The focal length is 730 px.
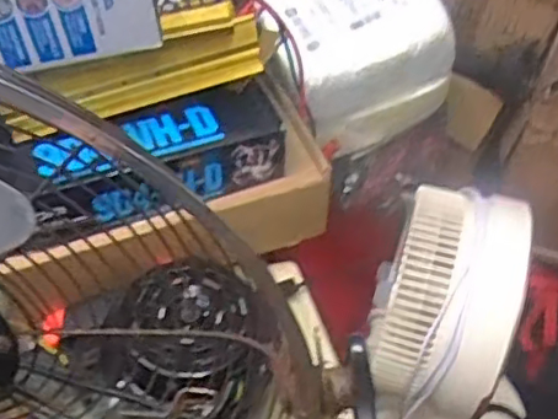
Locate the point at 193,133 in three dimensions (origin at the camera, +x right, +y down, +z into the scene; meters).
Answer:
(-0.073, -0.066, 0.632)

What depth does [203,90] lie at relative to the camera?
0.636 meters

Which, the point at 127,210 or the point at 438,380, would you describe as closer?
the point at 127,210

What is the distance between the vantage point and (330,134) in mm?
874

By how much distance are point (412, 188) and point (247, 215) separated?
11.32 inches

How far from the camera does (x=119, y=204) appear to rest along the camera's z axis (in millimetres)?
604

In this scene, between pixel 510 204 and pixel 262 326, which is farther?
pixel 510 204

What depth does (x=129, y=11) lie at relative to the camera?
539 mm

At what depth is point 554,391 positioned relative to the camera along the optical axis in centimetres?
127.5

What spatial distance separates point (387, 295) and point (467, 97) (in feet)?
1.493

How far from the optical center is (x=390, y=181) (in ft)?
2.932

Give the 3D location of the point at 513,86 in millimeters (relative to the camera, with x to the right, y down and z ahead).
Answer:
(330, -173, 1014)

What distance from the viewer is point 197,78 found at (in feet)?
2.031

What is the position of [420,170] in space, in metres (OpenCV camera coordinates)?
(0.183, -0.051, 0.930)

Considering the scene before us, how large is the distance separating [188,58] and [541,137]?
571 millimetres

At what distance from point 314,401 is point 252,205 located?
0.346 metres

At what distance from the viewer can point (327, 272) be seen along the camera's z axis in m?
0.958

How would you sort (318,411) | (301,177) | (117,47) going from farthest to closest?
(301,177) > (117,47) > (318,411)

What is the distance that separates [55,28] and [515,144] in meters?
0.712

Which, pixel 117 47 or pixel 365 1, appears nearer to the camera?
pixel 117 47

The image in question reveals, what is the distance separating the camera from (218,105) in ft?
2.120

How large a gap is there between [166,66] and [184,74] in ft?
0.061

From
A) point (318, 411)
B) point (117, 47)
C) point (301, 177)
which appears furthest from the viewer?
point (301, 177)
